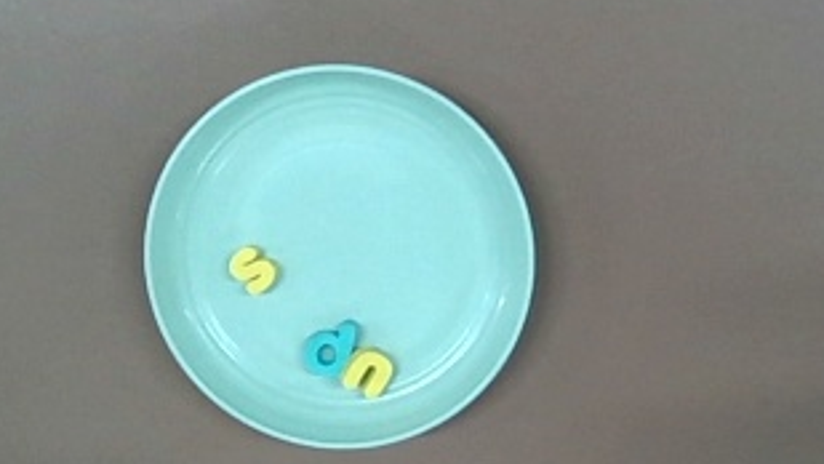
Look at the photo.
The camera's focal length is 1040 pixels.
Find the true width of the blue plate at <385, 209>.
Around 20 centimeters

